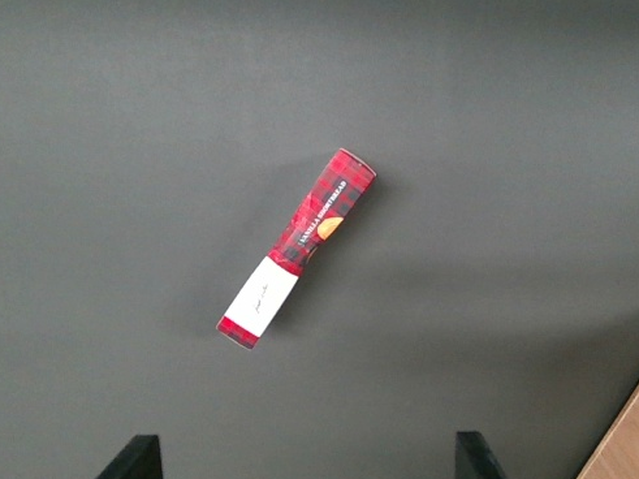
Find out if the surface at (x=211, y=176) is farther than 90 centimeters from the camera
no
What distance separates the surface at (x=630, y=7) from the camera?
50.6 centimeters
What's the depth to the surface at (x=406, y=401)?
59.2 centimeters
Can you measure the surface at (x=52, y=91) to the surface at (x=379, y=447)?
53.9 centimeters
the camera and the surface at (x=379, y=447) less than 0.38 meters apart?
no
